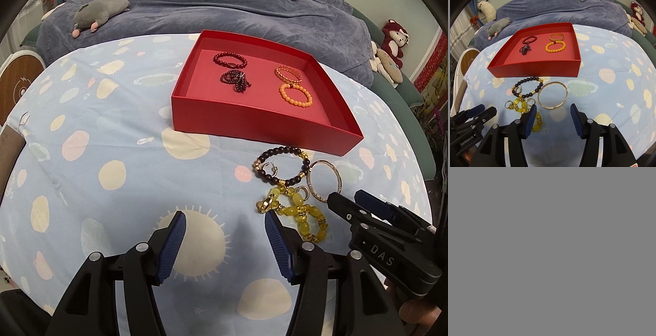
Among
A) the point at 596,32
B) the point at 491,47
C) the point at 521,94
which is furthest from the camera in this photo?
the point at 491,47

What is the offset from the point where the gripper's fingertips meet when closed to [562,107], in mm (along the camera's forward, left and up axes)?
(14, -16, -2)

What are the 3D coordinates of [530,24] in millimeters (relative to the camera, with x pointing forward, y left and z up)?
(634, 247, 658)

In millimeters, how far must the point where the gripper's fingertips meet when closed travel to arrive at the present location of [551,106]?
18

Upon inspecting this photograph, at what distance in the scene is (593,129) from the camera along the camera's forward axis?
0.204 feet

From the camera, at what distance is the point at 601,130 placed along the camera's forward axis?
0.065 metres

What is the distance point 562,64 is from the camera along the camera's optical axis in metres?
0.138

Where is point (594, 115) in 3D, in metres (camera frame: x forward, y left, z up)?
(0.126, -0.075, -0.053)

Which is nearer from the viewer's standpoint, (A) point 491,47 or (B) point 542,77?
(B) point 542,77

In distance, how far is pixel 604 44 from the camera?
222 mm

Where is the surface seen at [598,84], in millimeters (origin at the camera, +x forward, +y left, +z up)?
(152, -98, 4)

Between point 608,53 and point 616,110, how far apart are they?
17.7cm

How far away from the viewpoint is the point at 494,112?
4.45 inches

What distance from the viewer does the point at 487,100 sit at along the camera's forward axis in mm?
174

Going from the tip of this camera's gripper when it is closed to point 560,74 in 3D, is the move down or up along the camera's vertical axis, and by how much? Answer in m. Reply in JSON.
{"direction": "up", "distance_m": 0.061}

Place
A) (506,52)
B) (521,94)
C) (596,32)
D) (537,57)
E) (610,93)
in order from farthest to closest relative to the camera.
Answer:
(596,32), (506,52), (537,57), (521,94), (610,93)

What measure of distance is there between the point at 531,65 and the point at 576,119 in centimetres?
12.4

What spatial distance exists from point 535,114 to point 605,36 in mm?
404

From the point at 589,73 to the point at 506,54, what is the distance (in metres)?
0.280

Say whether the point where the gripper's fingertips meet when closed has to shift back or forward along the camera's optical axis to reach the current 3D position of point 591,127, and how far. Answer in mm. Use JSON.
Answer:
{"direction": "back", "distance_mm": 63}

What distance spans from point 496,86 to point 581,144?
0.824 feet

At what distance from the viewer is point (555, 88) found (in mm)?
163

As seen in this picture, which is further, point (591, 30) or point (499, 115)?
point (591, 30)

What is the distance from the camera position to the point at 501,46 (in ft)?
1.084

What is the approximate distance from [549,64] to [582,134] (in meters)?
0.122

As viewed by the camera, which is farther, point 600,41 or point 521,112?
point 600,41

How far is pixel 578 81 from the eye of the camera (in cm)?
16.3
